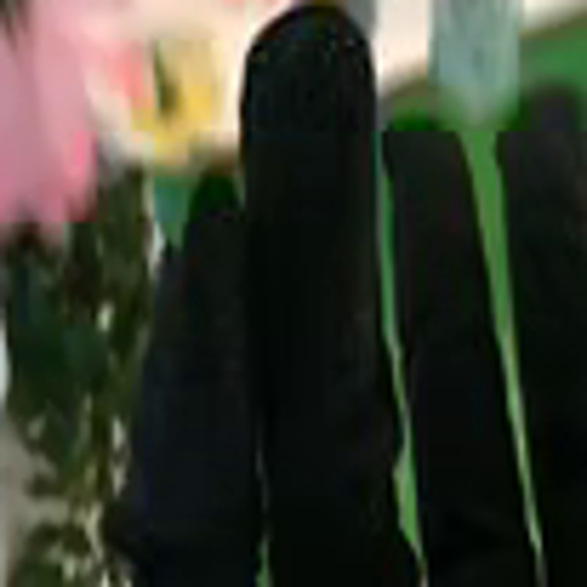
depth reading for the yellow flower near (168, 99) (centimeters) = 29
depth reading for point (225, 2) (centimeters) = 26
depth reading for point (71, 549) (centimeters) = 276
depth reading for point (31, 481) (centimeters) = 283
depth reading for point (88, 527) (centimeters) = 275
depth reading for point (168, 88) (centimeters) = 29
